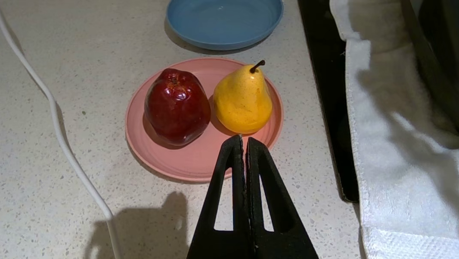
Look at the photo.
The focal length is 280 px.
(1) What is the position of the dark red apple in cm, measured from the camera along the axes x right, y down, z forward?
Solution: [-3.6, -5.0, 28.3]
(2) Estimate the camera-relative 3D coordinates of the yellow pear. Units: cm. Axes: x right, y down, z forward.
Solution: [3.1, -6.3, 29.6]
